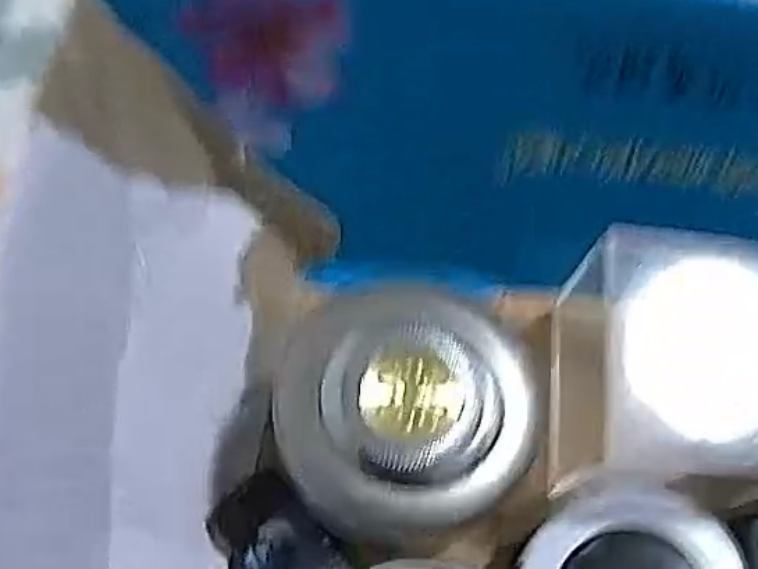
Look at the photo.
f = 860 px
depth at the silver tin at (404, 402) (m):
0.208
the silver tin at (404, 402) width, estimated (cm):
6.7
